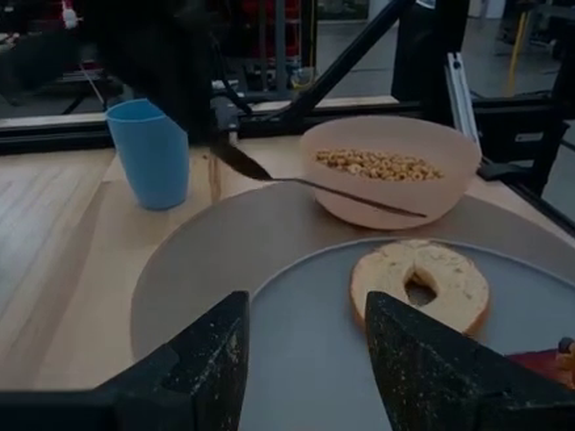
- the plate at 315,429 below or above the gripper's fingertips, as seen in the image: below
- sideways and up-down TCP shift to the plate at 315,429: 0.011 meters to the right, then 0.121 meters down
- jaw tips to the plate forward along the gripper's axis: 0.086 meters
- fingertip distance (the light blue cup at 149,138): 0.341 meters
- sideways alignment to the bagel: 0.098 meters to the right
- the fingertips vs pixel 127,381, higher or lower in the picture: higher
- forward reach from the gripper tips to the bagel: 0.205 meters
